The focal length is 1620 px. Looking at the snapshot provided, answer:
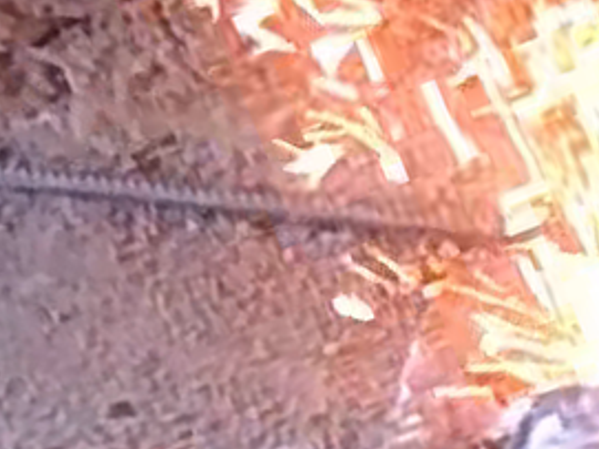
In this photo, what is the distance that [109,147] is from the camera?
79.0 centimetres

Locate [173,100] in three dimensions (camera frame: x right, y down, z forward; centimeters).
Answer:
(-5.9, -5.8, 76.5)

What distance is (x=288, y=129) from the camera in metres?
0.760

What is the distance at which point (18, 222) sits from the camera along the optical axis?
2.532ft

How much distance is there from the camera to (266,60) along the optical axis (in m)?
0.735

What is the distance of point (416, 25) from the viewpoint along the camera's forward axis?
2.241 ft

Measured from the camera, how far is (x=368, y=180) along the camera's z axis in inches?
29.52

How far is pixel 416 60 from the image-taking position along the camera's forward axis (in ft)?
2.281

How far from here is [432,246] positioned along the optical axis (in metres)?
0.726

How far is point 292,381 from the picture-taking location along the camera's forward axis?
695mm
